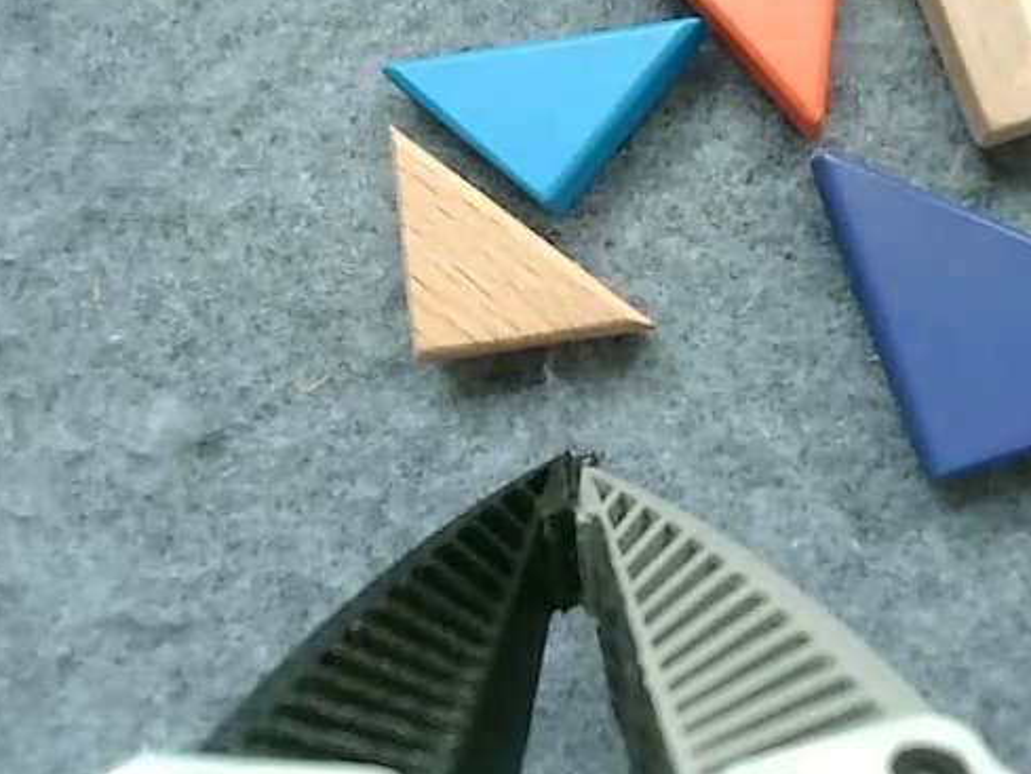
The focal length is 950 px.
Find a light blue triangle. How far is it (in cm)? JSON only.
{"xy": [547, 110], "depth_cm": 13.5}
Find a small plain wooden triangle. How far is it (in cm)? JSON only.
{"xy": [494, 289], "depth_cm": 13.4}
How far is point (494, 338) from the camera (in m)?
0.133
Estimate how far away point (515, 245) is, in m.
0.134
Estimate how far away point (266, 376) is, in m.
0.148
